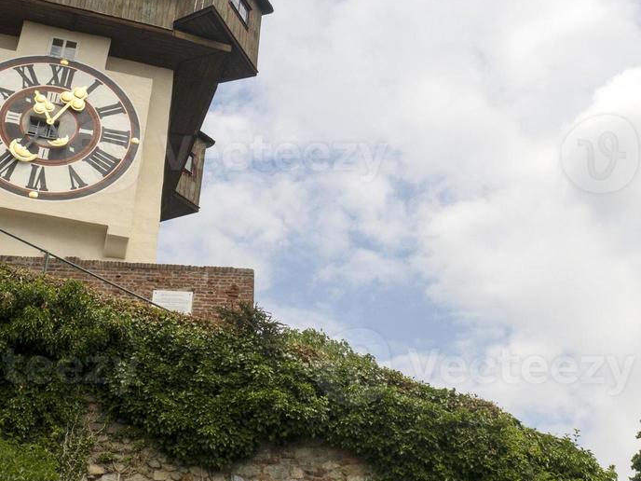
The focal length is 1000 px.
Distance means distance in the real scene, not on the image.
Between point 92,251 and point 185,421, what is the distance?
8012mm

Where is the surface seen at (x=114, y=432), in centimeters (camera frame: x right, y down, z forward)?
(-256, 237, 1266)

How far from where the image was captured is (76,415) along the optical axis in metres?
12.5

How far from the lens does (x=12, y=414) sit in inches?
476

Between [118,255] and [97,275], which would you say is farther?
[118,255]

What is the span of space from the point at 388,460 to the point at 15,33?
1411 centimetres

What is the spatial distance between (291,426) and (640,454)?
41.5ft

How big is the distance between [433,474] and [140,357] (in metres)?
4.09

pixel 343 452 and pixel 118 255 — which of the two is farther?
pixel 118 255

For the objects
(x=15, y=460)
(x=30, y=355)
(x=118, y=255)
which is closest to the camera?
(x=15, y=460)

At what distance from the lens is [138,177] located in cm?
2091

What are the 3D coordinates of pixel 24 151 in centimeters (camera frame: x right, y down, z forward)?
(-588, -178, 1996)

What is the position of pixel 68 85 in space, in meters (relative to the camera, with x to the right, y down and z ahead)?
(-5.34, -3.29, 21.18)

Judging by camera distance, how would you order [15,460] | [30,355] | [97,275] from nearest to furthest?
[15,460], [30,355], [97,275]

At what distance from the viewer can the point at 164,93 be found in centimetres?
2255

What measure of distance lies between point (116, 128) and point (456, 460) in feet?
36.3

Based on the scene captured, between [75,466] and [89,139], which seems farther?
[89,139]

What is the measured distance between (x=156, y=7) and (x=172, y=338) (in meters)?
11.2

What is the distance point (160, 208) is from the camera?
74.5 ft

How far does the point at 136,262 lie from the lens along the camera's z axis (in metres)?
17.5

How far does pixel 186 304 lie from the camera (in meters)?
15.6

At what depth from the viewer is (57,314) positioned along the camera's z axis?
42.7ft

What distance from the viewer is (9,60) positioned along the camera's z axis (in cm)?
2117
